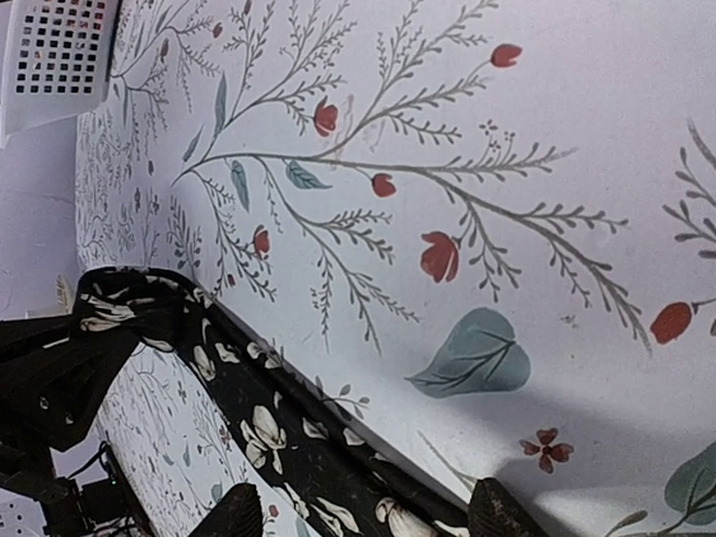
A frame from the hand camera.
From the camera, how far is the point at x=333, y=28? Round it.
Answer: About 5 inches.
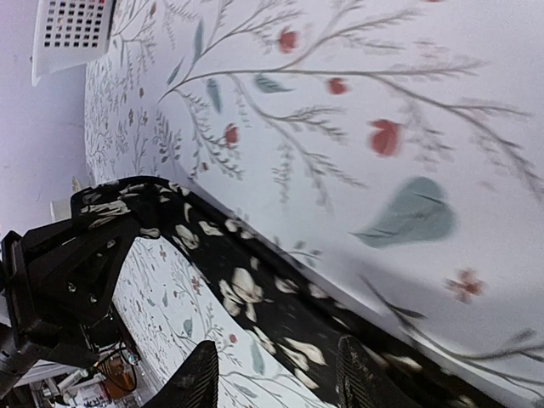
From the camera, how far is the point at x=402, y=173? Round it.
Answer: About 3 inches.
